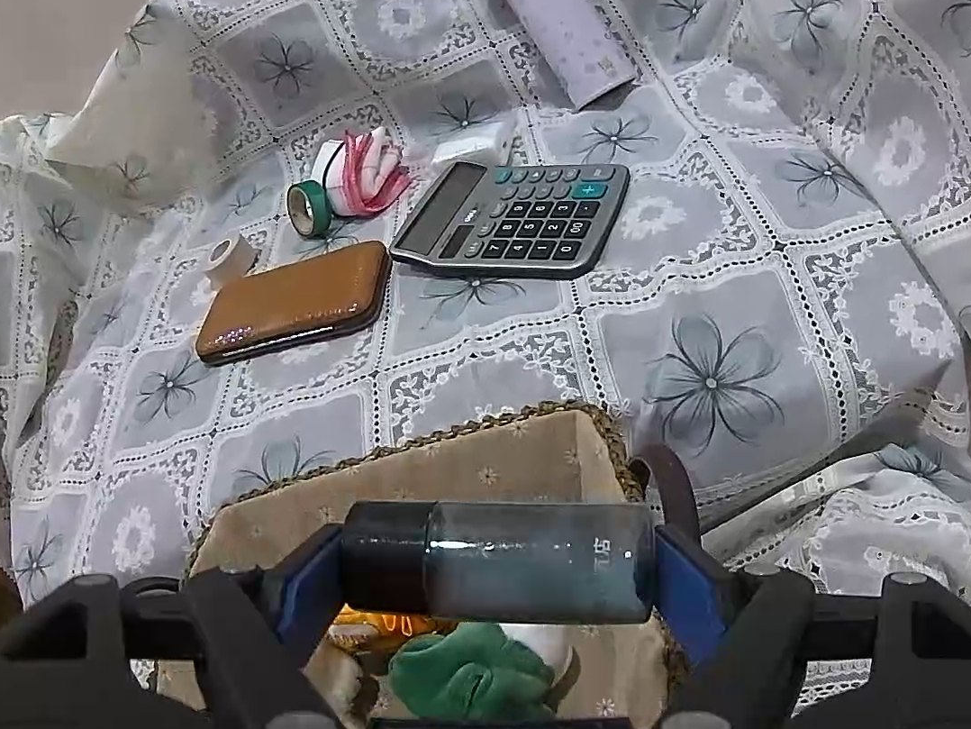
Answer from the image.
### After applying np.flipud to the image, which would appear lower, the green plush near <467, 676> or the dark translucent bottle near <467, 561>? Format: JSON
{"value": "the dark translucent bottle"}

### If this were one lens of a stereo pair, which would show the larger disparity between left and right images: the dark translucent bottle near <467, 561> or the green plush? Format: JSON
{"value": "the dark translucent bottle"}

